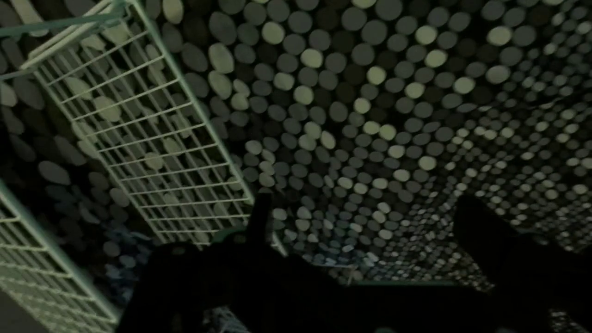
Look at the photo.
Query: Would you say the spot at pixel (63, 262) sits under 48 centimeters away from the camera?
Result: Yes.
